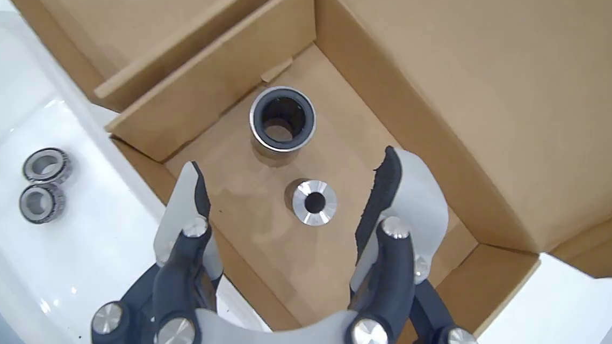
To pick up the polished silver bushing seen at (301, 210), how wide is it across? 4 cm.
